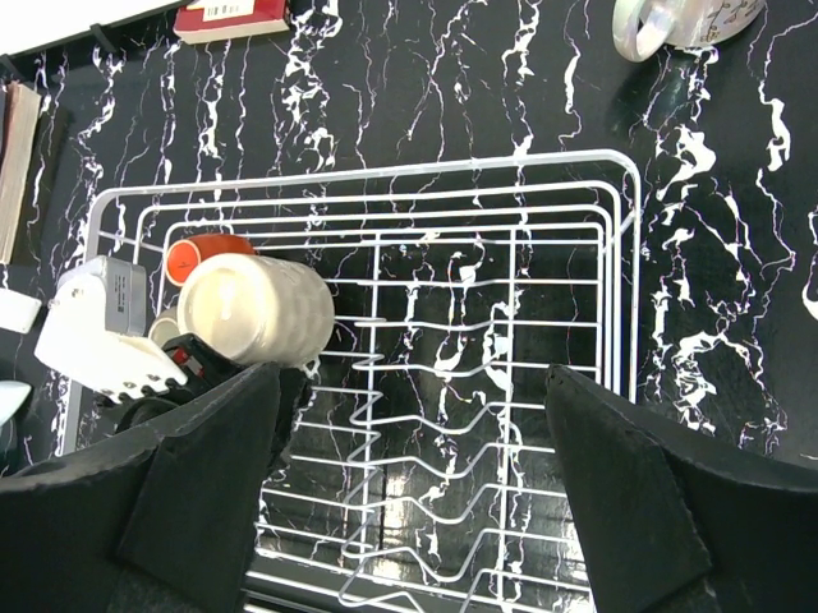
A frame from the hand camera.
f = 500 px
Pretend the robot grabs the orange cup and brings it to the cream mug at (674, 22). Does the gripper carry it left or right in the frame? right
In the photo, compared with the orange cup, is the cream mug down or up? up
